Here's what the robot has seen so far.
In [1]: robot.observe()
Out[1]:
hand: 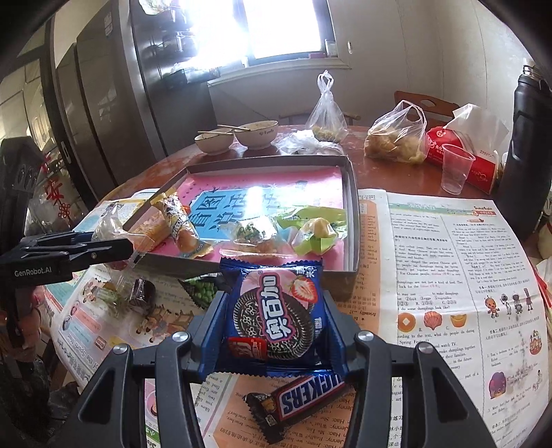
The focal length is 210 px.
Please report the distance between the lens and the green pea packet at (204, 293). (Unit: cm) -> 14.4 centimeters
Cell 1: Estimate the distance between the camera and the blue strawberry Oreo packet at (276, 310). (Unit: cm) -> 9.9 centimeters
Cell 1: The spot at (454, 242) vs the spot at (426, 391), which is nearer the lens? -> the spot at (426, 391)
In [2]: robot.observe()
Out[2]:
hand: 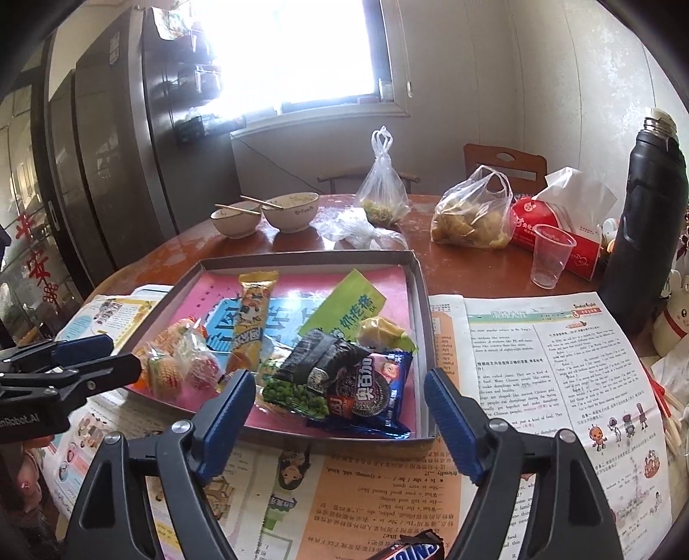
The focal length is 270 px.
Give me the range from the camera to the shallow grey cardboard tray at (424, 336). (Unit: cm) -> 21.2 centimeters
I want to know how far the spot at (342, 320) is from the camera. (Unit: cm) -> 22.6 centimeters
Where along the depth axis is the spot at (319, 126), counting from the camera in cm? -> 108.1 centimeters
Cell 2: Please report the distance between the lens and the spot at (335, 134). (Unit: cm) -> 110.0 centimeters
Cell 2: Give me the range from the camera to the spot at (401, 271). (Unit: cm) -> 29.7 centimeters
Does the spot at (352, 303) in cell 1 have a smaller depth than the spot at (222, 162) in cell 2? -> yes
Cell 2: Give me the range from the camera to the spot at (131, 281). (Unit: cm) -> 42.6 centimeters
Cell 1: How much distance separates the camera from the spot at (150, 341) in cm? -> 16.0 centimeters
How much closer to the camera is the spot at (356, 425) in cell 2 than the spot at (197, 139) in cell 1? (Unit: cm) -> 36.1 centimeters
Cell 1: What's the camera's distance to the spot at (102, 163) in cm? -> 93.3 centimeters
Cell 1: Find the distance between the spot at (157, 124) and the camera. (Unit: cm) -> 79.1 centimeters
